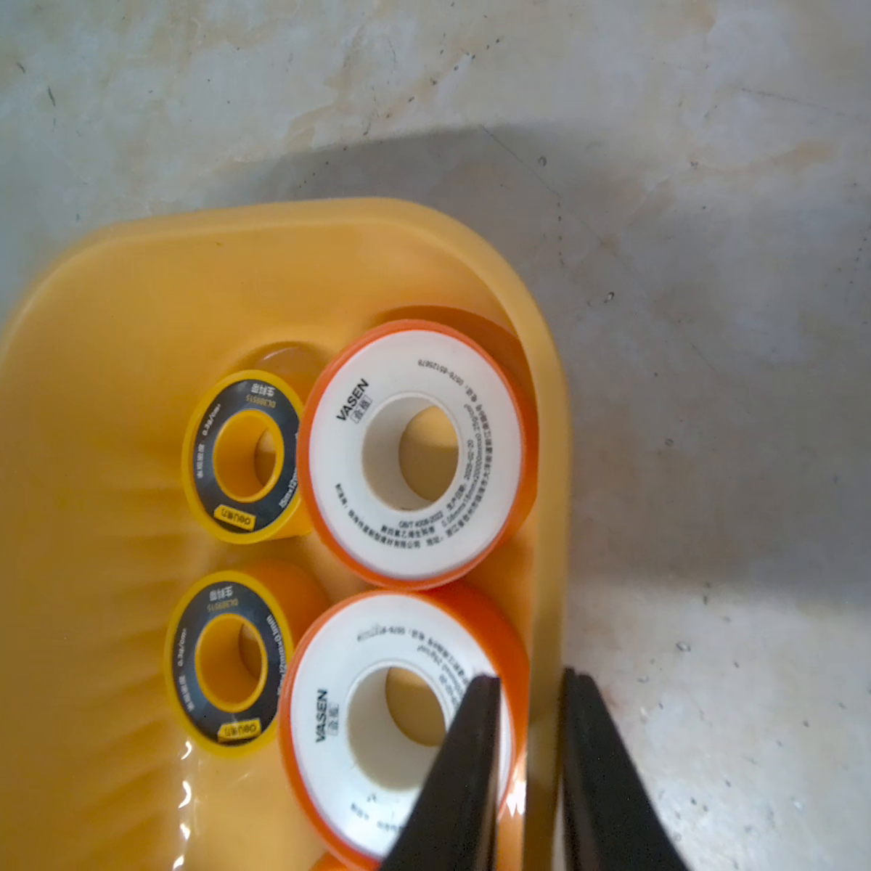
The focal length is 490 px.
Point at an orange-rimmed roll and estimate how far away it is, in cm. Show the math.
Location: (409, 539)
Edge pixels: (331, 362), (495, 547)
Size in pixels = sqrt((495 - 331)^2 + (547 - 362)^2) = 247 px
Actual size ≈ 6.4 cm
Distance from the camera = focal length * actual size / size in pixels = 490 * 6.4 / 247 = 12.7 cm
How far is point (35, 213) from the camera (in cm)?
23.0
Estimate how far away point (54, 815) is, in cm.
13.7
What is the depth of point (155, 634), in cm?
16.1
